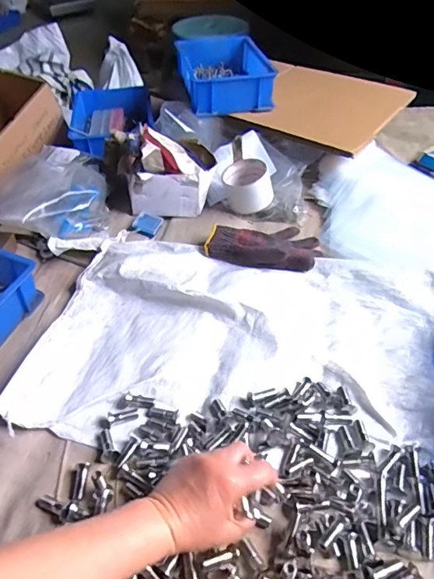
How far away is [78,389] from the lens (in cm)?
57.8

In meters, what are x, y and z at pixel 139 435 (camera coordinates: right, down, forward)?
(-0.087, 0.165, 0.522)

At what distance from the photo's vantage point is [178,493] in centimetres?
40.2

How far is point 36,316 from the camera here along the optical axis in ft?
2.192

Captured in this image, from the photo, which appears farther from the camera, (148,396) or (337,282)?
(337,282)

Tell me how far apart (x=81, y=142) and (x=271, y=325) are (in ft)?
1.870

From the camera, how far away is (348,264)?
0.697 m

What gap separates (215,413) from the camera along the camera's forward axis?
0.537m

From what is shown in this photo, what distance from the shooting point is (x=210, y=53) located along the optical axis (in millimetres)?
1094

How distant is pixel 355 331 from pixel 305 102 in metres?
0.590

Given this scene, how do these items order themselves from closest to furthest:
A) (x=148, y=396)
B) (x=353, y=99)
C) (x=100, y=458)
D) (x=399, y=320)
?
(x=100, y=458) < (x=148, y=396) < (x=399, y=320) < (x=353, y=99)

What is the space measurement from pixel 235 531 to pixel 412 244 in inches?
21.74

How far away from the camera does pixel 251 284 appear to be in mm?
680

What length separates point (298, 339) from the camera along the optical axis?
2.046 feet

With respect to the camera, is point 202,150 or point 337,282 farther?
point 202,150

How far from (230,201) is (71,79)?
2.575 feet

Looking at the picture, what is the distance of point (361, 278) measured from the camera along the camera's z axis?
2.240ft

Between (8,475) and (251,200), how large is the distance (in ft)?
1.841

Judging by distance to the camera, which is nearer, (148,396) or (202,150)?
(148,396)

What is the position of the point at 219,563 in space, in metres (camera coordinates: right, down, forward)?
(0.002, 0.244, 0.410)

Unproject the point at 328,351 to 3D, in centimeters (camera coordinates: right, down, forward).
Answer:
(14.8, 8.2, 61.4)

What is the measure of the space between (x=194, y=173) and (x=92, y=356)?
37.9 centimetres

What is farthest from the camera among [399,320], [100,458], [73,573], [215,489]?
[399,320]
